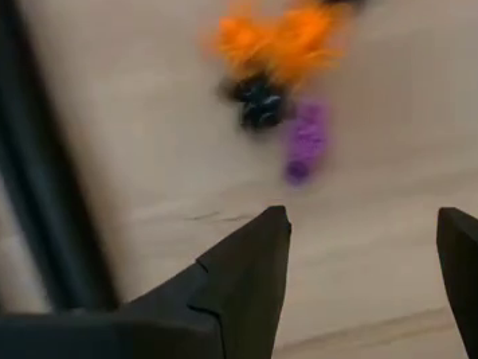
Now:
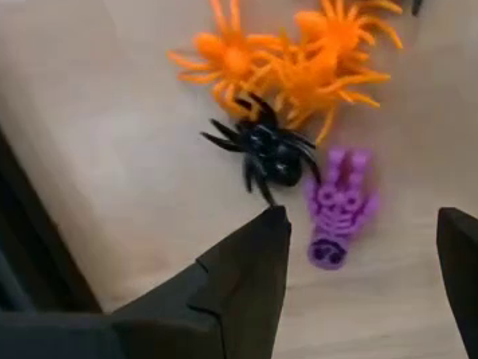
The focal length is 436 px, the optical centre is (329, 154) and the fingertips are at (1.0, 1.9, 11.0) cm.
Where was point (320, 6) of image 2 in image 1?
[302, 6]
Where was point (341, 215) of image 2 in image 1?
[309, 144]
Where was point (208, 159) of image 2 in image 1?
[212, 107]
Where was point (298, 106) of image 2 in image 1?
[283, 69]
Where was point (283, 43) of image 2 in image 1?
[277, 28]
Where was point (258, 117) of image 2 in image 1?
[255, 76]
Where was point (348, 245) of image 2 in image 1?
[311, 167]
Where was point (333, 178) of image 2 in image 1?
[305, 116]
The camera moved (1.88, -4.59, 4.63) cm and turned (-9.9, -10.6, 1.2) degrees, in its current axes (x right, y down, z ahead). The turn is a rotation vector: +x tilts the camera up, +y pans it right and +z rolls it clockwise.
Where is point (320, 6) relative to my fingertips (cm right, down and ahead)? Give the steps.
Match in image 1: (302, 6)
Lens distortion: small
Without the rotation = (302, 6) rotated by (9.9, 10.6, -1.2) degrees = (380, -86)
Disparity in y = -86 - 6 = -92 px
Pixels from centre = -86 - 154 = -240 px
Depth = (focal length × move down - pixels from centre × move ahead) / disparity = (436 × (-4.59) - (-240) × 4.63) / (-92) = (-2001.24 - (-1111.2)) / (-92) = -890.04 / (-92) = 9.7 cm
Right of the camera = (x - centre x) × depth / focal length = (320 - 329) × 9.7 / 436 = -0.2 cm
Down from the camera = (y - centre y) × depth / focal length = (6 - 154) × 9.7 / 436 = -3.3 cm
From the fingertips = (right, down, depth) - fingertips = (-0.2, -3.3, 9.7) - (1.0, 1.9, 11.0) = (-1.2, -5.2, -1.3) cm
Between the fingers? no
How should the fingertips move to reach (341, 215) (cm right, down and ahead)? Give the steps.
Match in image 1: (309, 144)
Lens distortion: small
Without the rotation = (309, 144) rotated by (9.9, 10.6, -1.2) degrees = (390, 66)
Disparity in y = 66 - 215 = -149 px
Pixels from centre = 66 - 154 = -88 px
Depth = (focal length × move down - pixels from centre × move ahead) / disparity = (436 × (-4.59) - (-88) × 4.63) / (-149) = (-2001.24 - (-407.44)) / (-149) = -1593.8 / (-149) = 10.7 cm
Right of the camera = (x - centre x) × depth / focal length = (341 - 329) × 10.7 / 436 = 0.3 cm
Down from the camera = (y - centre y) × depth / focal length = (215 - 154) × 10.7 / 436 = 1.5 cm
From the fingertips = (right, down, depth) - fingertips = (0.3, 1.5, 10.7) - (1.0, 1.9, 11.0) = (-0.7, -0.4, -0.3) cm
Between the fingers? yes
